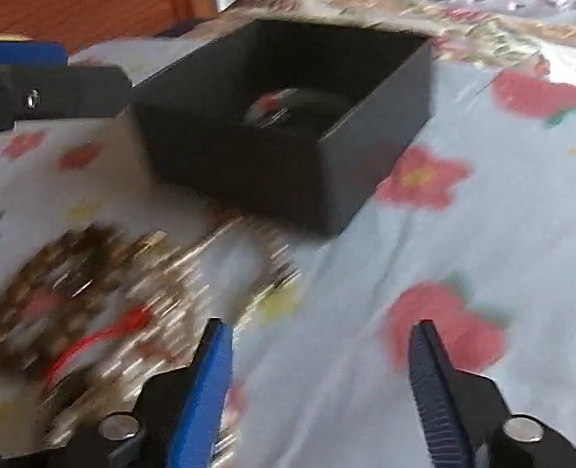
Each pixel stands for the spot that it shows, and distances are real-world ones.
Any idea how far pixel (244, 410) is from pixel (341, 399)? Best guess: 3.5 centimetres.
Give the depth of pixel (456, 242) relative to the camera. It's about 21.6 centimetres away.
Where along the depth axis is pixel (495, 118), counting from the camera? About 29.1 centimetres.
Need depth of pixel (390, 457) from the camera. 14.9 centimetres or so.
